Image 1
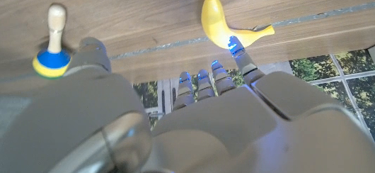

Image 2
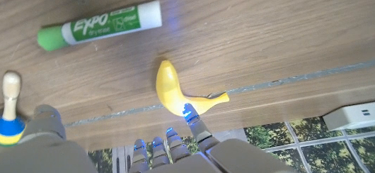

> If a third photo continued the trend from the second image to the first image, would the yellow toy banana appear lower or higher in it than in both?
higher
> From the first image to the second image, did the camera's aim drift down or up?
up
